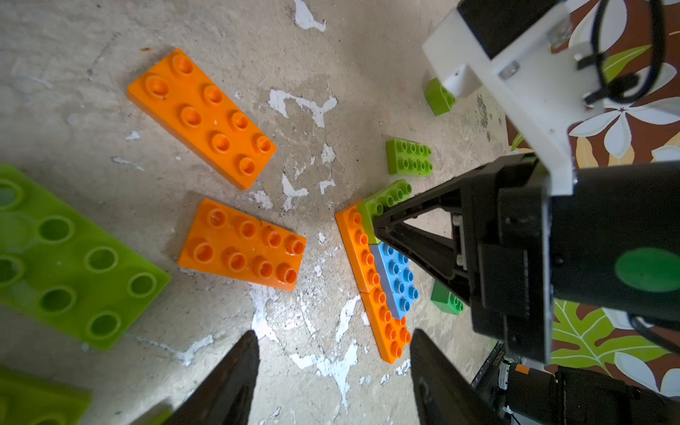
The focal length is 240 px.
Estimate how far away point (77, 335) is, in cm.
8.4
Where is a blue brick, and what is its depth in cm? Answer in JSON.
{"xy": [400, 289], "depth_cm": 19.5}
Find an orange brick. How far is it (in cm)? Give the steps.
Position in the image: (237, 247)
Edges: (190, 231), (297, 273)
Span in pixels = √((297 - 190)² + (273 - 231)²) = 115 px
Real span ≈ 6.0 cm
Distance from the camera = focal length × real span / span in pixels = 240 × 6.0 / 115 = 12.5 cm
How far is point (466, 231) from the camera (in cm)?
11.6
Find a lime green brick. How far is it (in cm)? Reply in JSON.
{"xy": [76, 281], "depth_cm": 8.5}
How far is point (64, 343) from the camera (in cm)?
9.0
